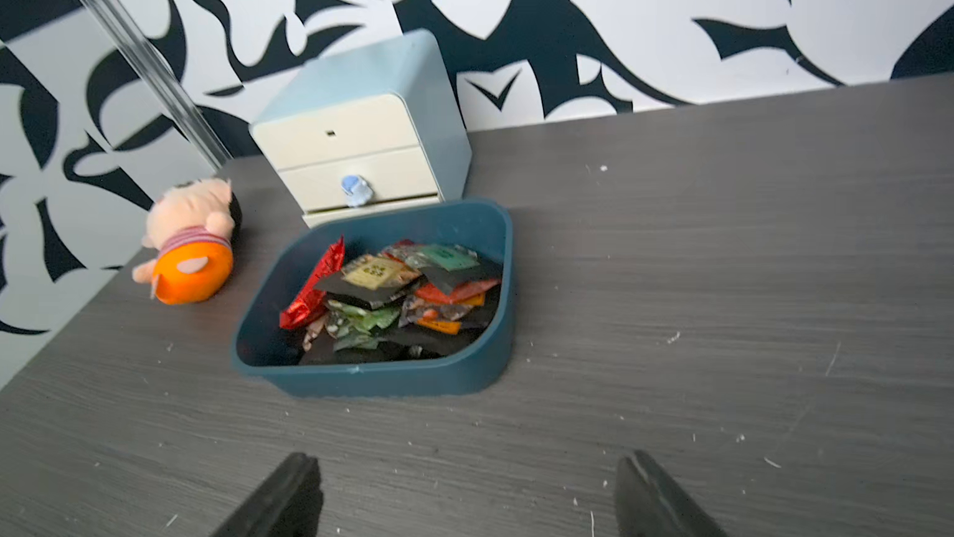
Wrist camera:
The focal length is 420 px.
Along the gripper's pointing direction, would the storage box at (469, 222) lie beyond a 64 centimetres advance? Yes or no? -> No
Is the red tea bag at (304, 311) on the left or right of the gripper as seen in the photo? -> left
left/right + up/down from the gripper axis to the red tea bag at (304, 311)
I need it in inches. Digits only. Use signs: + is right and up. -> [-6.4, -5.6]
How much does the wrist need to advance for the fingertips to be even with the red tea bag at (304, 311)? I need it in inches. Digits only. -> 9.7
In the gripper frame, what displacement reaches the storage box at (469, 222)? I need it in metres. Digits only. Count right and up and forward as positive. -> [-0.013, -0.082, 0.297]
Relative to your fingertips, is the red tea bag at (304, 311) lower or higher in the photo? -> Higher
